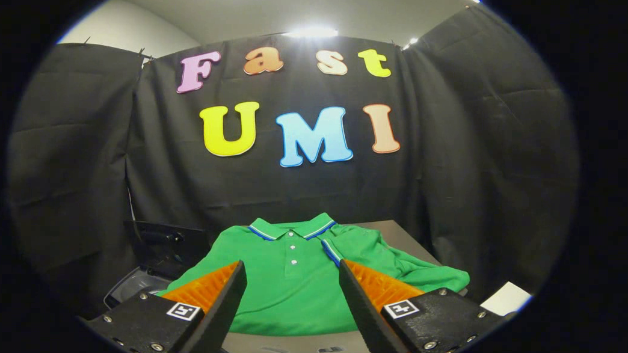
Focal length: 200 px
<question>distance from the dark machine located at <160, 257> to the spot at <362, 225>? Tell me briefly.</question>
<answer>Somewhere around 23.5 inches.</answer>
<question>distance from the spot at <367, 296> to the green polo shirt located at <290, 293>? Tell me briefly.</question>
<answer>Somewhere around 5.8 inches.</answer>
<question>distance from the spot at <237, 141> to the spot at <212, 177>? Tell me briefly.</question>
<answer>Somewhere around 9.7 inches.</answer>
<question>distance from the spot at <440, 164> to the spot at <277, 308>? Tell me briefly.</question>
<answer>Somewhere around 36.8 inches.</answer>
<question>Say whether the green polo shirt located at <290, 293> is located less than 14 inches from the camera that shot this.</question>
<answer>Yep.</answer>
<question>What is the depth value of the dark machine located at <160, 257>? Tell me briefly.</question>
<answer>It's roughly 16.5 inches from the lens.</answer>
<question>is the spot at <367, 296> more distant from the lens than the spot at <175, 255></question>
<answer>Nope.</answer>
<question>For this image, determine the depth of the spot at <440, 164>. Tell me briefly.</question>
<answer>About 31.6 inches.</answer>
